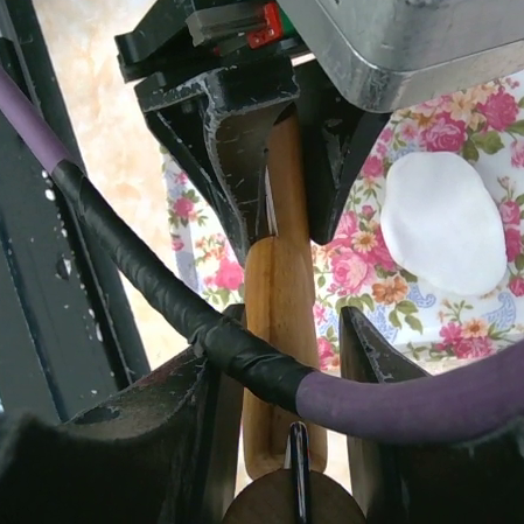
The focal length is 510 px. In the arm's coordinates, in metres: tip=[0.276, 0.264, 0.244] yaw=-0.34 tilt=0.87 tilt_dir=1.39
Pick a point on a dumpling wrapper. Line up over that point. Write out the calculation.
Dumpling wrapper: pixel (441, 217)
Where the gripper would land: (361, 272)
Gap right in the image ≈ 0.056 m
Gap up in the image ≈ 0.039 m
Image right, in the arm's axes = (cos(yaw), sin(yaw)) = (cos(-0.34), sin(-0.34)) = (0.943, -0.333)
Image up, in the arm's axes = (-sin(yaw), cos(yaw)) = (0.333, 0.943)
Move = gap right · image right + gap up · image up = 0.056 · (0.943, -0.333) + 0.039 · (0.333, 0.943) = (0.066, 0.018) m
New position = tip + move = (0.276, 0.264) + (0.066, 0.018) = (0.342, 0.282) m
Distance to move = √(0.066² + 0.018²) = 0.068 m
Lined up before the move (within 0.02 m)? 0.068 ≥ 0.02, so no
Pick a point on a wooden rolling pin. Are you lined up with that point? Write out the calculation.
Wooden rolling pin: pixel (279, 290)
Where the gripper would land: (361, 272)
Gap right in the image ≈ -0.011 m
Gap up in the image ≈ 0.006 m, after correcting for the viewing angle (in raw pixels, the point is below the landing spot)
Image right, in the arm's axes = (cos(yaw), sin(yaw)) = (cos(-0.34), sin(-0.34)) = (0.943, -0.333)
Image up, in the arm's axes = (-sin(yaw), cos(yaw)) = (0.333, 0.943)
Move = gap right · image right + gap up · image up = -0.011 · (0.943, -0.333) + 0.006 · (0.333, 0.943) = (-0.008, 0.009) m
New position = tip + move = (0.276, 0.264) + (-0.008, 0.009) = (0.268, 0.273) m
Distance to move = √((-0.008)² + 0.009²) = 0.012 m
Lined up (within 0.02 m)? 0.012 < 0.02, so yes
